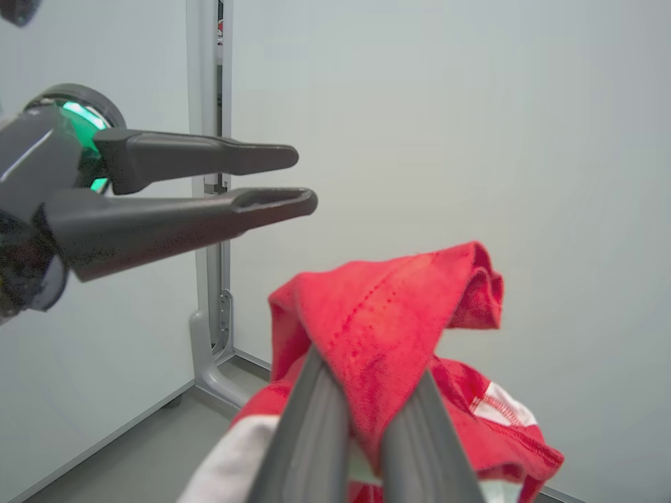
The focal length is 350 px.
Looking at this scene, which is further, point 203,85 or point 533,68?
point 203,85

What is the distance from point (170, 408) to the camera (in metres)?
0.811

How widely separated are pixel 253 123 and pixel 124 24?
10.28 inches

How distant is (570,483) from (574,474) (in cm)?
2.5

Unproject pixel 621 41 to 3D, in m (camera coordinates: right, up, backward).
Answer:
(0.369, 0.272, -0.406)

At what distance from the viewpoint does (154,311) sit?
0.653 meters

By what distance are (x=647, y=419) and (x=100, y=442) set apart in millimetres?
923

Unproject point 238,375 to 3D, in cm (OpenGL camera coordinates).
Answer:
(-25.6, -33.1, -92.3)

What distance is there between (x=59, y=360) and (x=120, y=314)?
10.4 cm

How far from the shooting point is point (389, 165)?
1.951 ft

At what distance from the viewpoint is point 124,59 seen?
500mm

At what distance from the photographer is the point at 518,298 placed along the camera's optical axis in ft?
1.803

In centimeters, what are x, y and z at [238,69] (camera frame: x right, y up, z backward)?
(-19.1, 36.0, -68.0)

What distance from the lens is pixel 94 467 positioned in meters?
0.657

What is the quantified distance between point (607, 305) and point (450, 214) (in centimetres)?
27.3

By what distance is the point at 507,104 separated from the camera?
48.7 centimetres

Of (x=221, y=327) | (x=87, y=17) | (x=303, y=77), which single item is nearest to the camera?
(x=87, y=17)

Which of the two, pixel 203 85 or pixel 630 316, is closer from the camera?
pixel 630 316

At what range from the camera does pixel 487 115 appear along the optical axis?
1.649 feet

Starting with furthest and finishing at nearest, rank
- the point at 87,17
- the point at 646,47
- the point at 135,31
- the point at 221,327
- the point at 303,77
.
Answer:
the point at 221,327 → the point at 303,77 → the point at 135,31 → the point at 87,17 → the point at 646,47

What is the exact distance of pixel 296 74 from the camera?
0.626m

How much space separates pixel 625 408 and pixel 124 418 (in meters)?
0.870

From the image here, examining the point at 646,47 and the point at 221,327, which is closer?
the point at 646,47
